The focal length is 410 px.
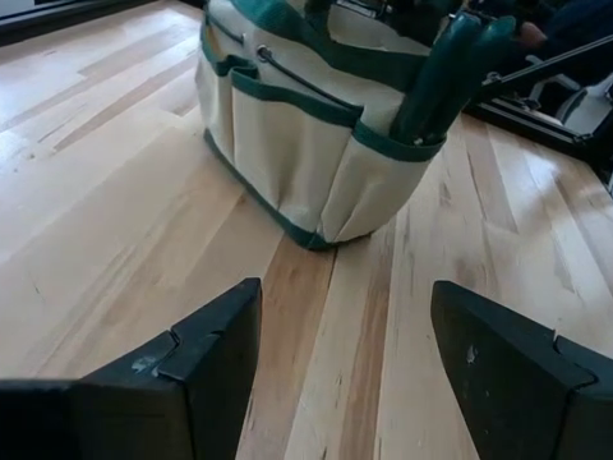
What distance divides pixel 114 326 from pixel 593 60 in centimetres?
70.3

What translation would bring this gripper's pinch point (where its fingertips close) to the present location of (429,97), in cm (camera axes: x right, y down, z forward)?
(5.6, -9.2, 11.5)

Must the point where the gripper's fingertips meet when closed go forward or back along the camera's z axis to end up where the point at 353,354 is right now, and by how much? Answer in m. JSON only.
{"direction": "forward", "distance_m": 0.149}

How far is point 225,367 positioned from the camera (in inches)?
2.94

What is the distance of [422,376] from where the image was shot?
26.1 centimetres

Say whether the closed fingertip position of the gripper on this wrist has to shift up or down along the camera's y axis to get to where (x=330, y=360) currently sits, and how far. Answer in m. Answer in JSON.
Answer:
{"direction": "down", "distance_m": 0.059}

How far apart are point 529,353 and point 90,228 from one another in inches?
10.75

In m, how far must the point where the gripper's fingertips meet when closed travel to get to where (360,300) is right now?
0.190

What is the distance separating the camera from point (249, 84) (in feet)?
0.873

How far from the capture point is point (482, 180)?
0.505 meters

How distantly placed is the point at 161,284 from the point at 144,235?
0.044 meters

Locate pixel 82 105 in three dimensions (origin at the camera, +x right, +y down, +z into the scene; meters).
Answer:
(-0.202, -0.112, 0.374)

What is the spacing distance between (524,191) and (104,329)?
496 mm

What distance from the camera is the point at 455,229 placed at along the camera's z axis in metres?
0.403

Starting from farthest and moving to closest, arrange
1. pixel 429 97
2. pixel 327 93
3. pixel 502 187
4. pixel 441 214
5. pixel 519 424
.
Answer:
pixel 502 187, pixel 441 214, pixel 327 93, pixel 429 97, pixel 519 424

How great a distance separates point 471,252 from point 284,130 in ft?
0.712

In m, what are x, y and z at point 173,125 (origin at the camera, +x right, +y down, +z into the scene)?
(-0.126, -0.099, 0.394)

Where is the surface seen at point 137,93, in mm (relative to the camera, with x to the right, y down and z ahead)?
(-170, -137, 418)

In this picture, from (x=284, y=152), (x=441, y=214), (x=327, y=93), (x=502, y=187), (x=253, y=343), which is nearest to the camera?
(x=253, y=343)

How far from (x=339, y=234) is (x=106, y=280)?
15.5 cm

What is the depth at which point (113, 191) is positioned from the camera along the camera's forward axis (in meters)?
0.304

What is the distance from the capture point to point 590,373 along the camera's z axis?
60 millimetres

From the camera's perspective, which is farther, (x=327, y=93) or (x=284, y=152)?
(x=284, y=152)

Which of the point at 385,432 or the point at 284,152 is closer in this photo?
the point at 385,432

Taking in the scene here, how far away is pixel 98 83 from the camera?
1.346 feet

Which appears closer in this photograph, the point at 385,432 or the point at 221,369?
the point at 221,369

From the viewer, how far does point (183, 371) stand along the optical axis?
0.061 metres
